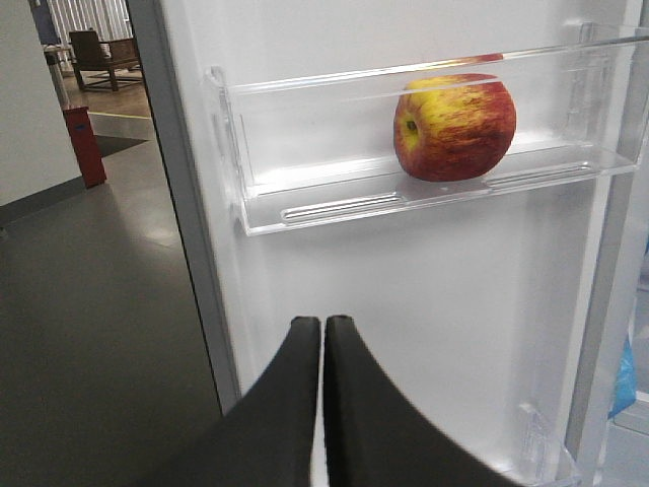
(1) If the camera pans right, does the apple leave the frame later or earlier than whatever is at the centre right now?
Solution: Later
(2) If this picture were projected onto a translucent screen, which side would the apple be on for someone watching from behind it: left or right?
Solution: Left
